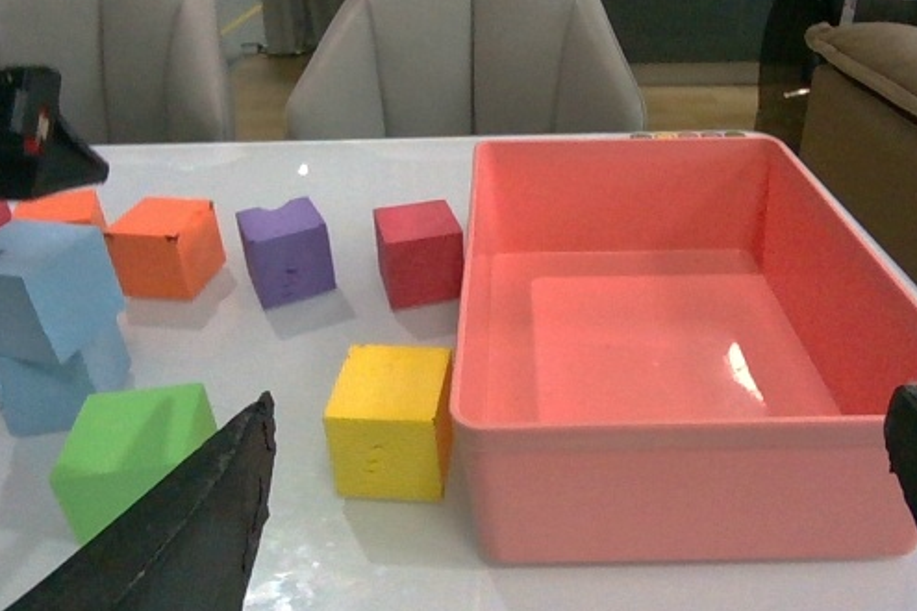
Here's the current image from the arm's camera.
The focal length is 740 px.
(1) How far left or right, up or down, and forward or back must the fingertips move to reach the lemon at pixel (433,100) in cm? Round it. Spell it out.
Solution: Not in the image.
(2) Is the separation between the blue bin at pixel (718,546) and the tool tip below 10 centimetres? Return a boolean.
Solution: No blue bin visible.
